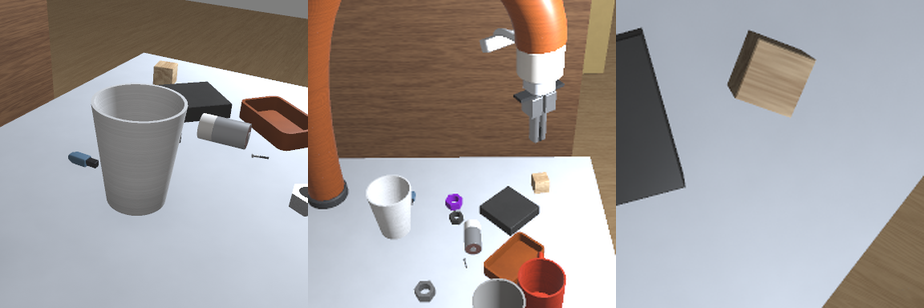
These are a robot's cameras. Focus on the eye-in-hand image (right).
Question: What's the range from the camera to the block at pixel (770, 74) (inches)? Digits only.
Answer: 11.8

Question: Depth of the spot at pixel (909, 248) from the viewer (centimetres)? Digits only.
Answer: 130.1

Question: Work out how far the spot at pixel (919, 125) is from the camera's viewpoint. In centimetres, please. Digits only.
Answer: 36.3

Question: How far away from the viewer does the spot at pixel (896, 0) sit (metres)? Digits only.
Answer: 0.334

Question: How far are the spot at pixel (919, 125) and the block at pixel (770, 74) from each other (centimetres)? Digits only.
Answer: 11.1

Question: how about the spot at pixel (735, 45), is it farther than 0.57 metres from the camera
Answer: No.

